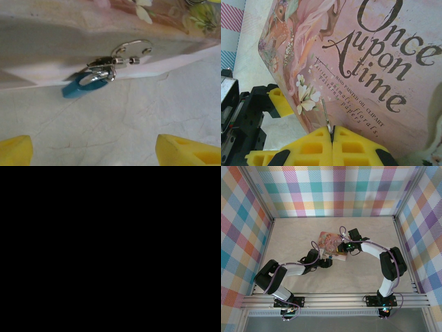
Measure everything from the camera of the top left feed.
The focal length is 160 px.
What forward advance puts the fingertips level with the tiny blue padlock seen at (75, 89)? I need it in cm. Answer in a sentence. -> Along where the gripper points, the separation between its tips and the tiny blue padlock seen at (75, 89) is 2.2 centimeters.
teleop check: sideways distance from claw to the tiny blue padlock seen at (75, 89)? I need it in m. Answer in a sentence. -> Laterally, the tiny blue padlock seen at (75, 89) lies away from the gripper tips by 0.011 meters left.
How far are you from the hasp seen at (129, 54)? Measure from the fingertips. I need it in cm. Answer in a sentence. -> Measured from the fingertips, the hasp seen at (129, 54) is 5.4 centimeters away.
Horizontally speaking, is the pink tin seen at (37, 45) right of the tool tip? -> no
